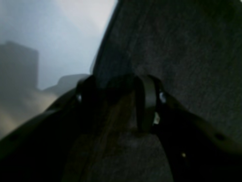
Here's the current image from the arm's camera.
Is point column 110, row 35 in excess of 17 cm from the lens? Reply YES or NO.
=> NO
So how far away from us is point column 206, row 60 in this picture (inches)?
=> 5.1 in
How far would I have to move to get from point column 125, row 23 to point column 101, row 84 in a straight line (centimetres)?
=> 4.9 cm
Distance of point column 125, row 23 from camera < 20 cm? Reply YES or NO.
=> YES
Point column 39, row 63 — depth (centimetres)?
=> 10.1 cm
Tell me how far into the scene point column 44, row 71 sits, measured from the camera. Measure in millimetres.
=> 103 mm
